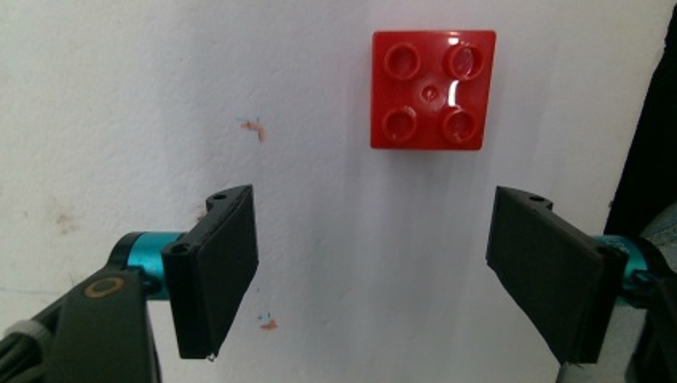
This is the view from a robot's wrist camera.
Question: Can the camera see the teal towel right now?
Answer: Nope

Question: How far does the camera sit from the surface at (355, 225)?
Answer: 152 millimeters

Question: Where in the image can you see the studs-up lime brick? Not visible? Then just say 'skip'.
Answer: skip

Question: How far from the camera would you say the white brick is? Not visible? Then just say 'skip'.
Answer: skip

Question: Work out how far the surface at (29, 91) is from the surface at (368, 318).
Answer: 181 millimeters

